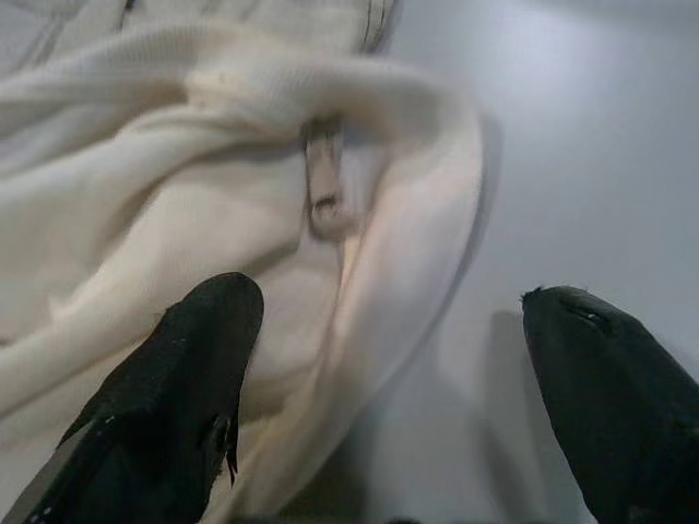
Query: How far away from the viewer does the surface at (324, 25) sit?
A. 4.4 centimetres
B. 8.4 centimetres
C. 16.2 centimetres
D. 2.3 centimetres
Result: C
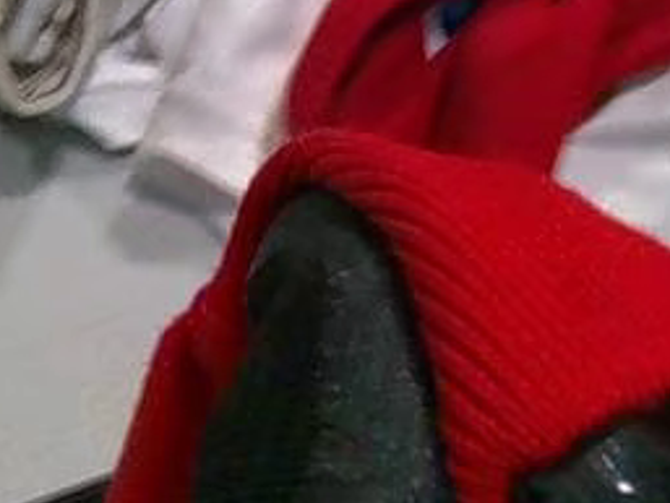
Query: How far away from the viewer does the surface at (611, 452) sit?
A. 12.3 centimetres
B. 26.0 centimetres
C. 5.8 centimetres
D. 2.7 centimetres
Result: C
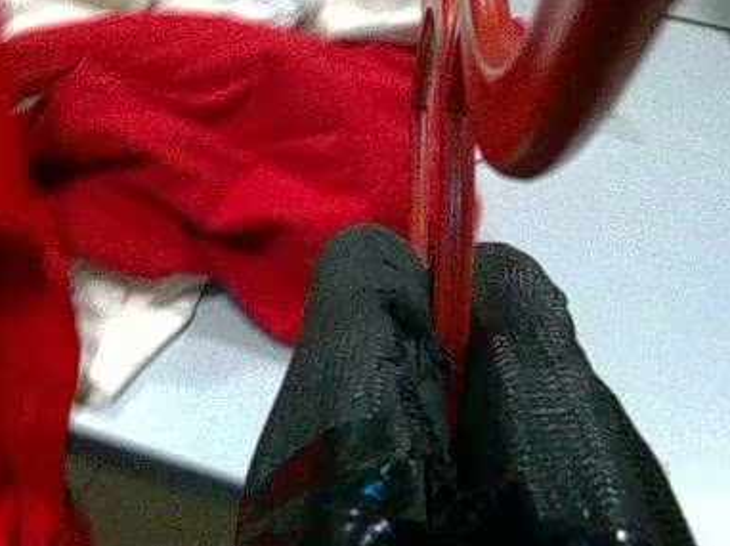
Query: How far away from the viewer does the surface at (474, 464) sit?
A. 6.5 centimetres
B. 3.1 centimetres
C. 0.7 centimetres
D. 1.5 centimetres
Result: A
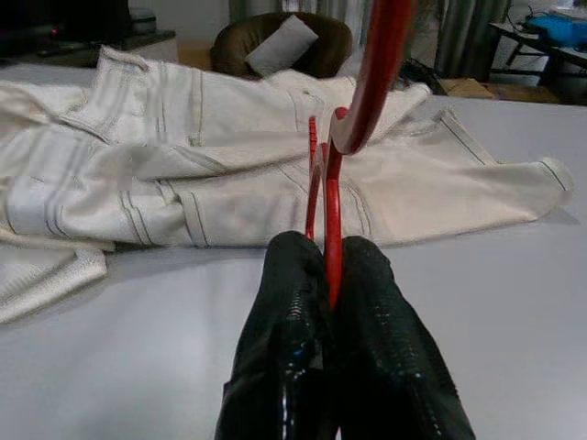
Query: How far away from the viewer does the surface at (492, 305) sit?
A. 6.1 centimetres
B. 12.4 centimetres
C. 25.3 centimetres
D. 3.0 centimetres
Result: C
